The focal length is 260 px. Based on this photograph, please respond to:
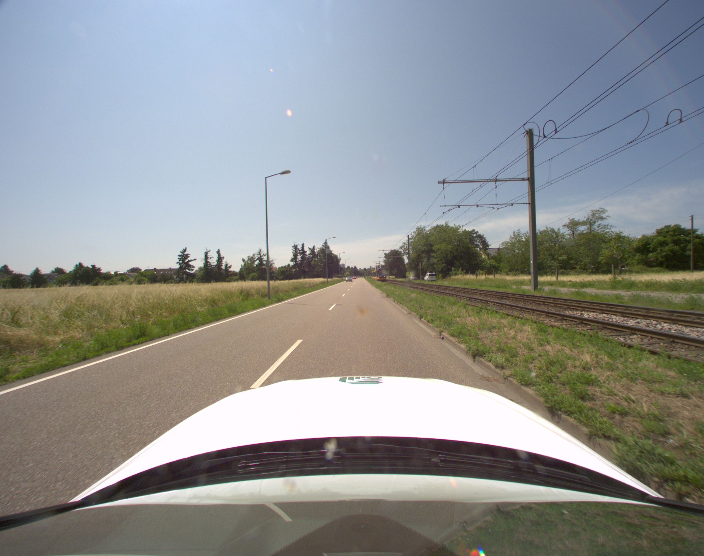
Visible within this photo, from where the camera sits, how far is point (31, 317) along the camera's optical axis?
663 centimetres

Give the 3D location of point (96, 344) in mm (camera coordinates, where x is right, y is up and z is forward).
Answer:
(-5678, -1467, 5749)

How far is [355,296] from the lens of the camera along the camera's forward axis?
20484 millimetres

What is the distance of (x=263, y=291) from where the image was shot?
19557mm

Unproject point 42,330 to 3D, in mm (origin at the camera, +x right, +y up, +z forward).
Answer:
(-6998, -1188, 5862)

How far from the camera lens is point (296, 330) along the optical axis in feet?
25.0

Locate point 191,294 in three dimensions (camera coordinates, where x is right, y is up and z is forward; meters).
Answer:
(-7.43, -0.78, 11.82)

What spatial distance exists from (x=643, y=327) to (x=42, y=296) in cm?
1753

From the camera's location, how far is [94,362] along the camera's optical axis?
4.94 meters

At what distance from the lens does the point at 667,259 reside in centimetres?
5962

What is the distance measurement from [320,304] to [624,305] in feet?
43.6

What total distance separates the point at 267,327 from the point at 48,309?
544cm

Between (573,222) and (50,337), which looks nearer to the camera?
(50,337)

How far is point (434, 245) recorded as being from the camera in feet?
204

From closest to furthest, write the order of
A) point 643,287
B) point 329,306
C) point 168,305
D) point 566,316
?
point 566,316, point 168,305, point 329,306, point 643,287

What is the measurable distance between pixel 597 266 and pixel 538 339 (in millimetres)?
70379

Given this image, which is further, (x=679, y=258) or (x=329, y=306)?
(x=679, y=258)

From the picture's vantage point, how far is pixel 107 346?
5858 mm

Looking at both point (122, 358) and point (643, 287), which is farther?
point (643, 287)

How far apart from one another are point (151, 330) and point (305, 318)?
4578mm

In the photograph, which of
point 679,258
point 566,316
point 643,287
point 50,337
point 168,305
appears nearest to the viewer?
point 50,337

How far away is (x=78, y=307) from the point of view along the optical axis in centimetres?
807

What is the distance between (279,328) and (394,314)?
4572 millimetres
